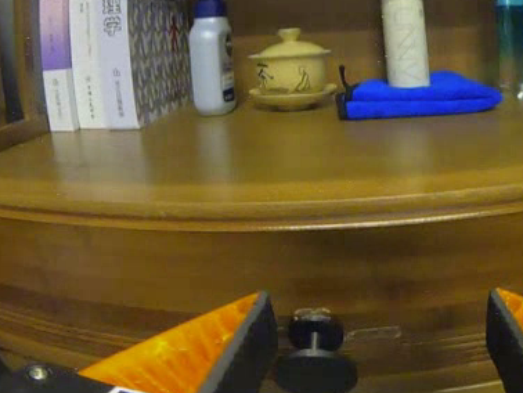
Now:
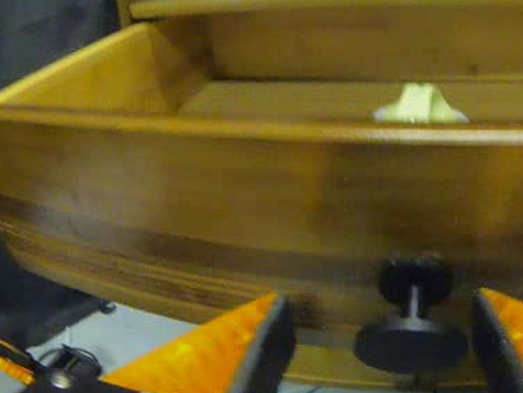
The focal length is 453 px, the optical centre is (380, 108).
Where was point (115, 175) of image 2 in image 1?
moved
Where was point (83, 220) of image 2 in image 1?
moved
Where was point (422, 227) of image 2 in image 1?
moved
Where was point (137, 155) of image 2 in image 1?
moved
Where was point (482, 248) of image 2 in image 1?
moved
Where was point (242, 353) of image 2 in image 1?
on the gripper
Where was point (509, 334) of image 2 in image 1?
on the gripper
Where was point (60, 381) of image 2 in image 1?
on the gripper
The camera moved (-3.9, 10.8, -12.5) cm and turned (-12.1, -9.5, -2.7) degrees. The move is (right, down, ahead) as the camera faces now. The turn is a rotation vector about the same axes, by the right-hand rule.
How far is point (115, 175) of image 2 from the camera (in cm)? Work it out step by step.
Same point in image 1: it moved, so can't triangulate
Depth by eye ≈ 15.2 cm
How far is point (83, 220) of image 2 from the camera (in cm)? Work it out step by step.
Same point in image 1: it moved, so can't triangulate
Depth by eye ≈ 16.9 cm
